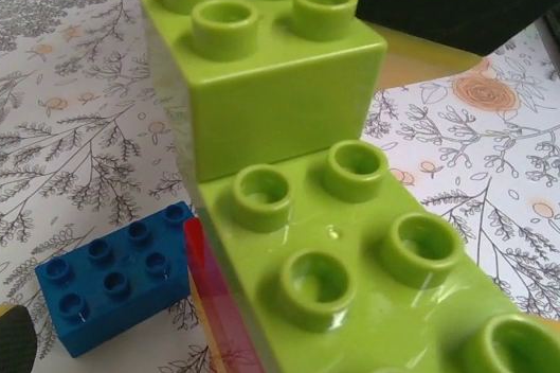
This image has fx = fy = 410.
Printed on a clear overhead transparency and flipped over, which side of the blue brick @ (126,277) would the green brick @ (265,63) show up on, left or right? Left
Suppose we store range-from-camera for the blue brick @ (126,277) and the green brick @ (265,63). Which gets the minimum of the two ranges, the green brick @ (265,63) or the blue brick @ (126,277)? The green brick
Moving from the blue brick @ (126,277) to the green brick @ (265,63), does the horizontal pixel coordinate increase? Yes
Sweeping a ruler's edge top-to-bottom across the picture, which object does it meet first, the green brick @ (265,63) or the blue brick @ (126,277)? The green brick
